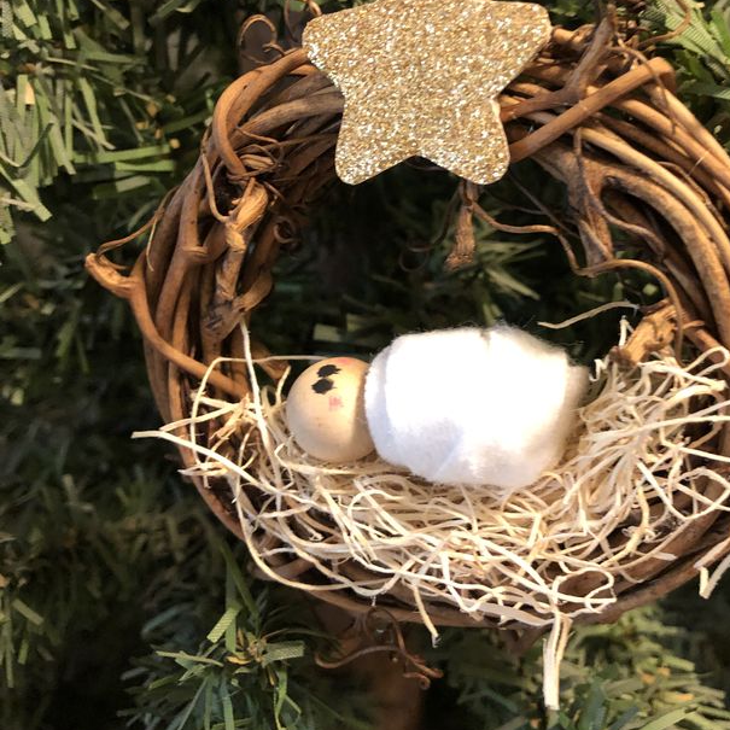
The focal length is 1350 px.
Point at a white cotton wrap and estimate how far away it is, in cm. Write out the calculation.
Position in the image: (473, 404)
Opposite edges: (365, 404), (577, 407)
Size in the image = √((577 − 365)² + (407 − 404)²) = 212 px
True size ≈ 2.3 cm
Distance from the camera = focal length × true size / size in the image = 1350 × 2.3 / 212 = 14.6 cm
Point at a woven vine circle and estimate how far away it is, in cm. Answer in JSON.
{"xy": [606, 226], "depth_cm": 14.2}
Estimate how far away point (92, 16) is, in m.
0.175
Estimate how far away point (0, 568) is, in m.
0.178
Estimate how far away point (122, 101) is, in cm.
17.5
